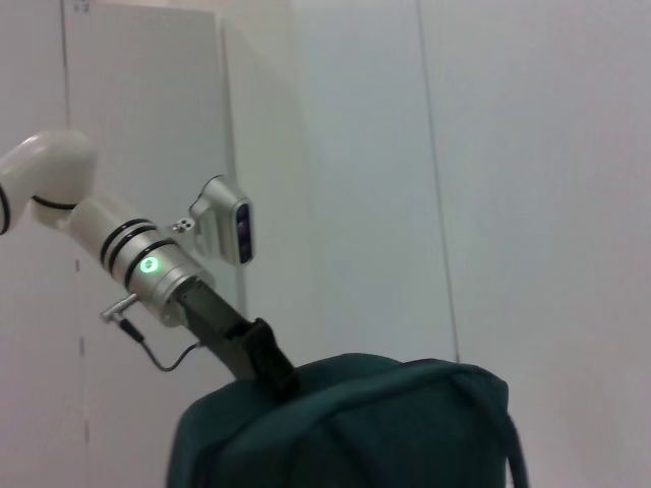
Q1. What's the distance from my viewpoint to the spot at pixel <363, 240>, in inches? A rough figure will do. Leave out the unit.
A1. 38

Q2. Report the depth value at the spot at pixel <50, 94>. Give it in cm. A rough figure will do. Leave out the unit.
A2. 138

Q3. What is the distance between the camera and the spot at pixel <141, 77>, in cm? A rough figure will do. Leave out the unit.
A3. 146

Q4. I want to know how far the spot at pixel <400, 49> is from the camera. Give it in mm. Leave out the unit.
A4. 849

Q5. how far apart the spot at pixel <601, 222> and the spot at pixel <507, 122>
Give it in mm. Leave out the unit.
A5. 161

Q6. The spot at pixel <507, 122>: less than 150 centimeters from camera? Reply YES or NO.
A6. YES

